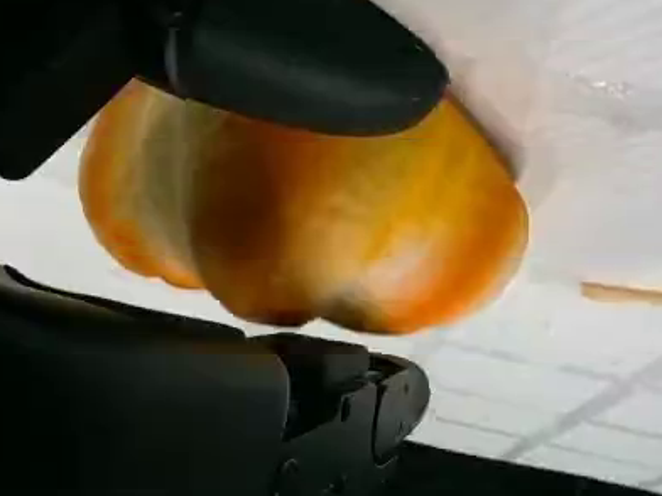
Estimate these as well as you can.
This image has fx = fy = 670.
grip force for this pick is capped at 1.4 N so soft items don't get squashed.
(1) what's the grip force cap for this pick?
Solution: the grip force is capped at 1.4 N.
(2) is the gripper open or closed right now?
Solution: it's open
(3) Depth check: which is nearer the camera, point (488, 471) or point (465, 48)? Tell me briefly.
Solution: Point (465, 48).
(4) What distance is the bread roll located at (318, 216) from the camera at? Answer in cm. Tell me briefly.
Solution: 11.7 cm from the camera.
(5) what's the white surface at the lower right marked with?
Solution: it has faint grey lines running across it.
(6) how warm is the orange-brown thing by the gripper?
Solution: can't tell its temperature from a photo
